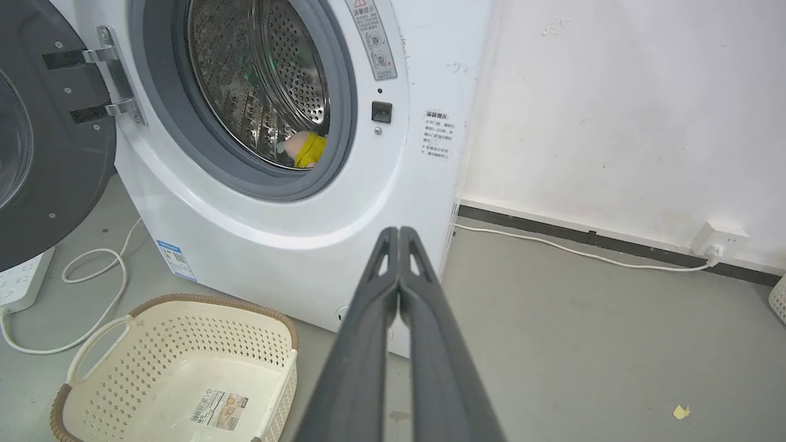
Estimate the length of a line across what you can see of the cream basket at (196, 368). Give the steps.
Real size ≈ 31.9 cm
Opposite edges: (69, 368), (295, 368)
Apparent size = 295 - 69 = 226 px
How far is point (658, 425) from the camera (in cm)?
51.8
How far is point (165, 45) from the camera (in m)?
0.421
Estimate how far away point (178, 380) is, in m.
0.545
